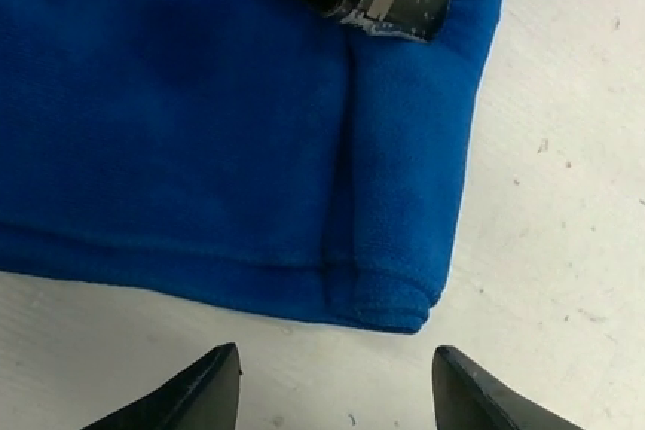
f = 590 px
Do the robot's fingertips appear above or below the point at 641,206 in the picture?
The robot's fingertips appear below the point at 641,206 in the picture.
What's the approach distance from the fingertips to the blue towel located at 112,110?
I'd say 77 millimeters.
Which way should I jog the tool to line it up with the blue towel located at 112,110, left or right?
Left.
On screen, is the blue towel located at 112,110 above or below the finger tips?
The blue towel located at 112,110 appears above the finger tips in the picture.
